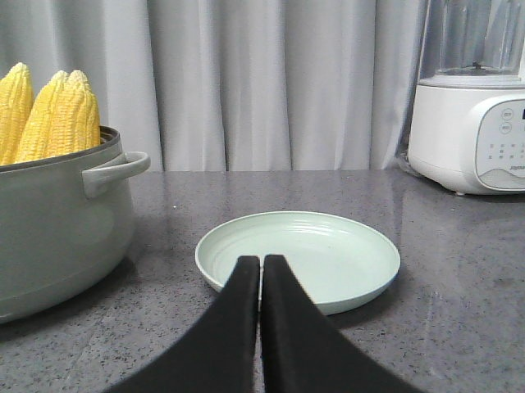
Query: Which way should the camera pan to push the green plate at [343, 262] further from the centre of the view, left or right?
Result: Left
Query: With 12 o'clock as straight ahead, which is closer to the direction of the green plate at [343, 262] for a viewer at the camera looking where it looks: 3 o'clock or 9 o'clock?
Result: 3 o'clock
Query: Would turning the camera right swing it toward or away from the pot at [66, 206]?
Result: Away from
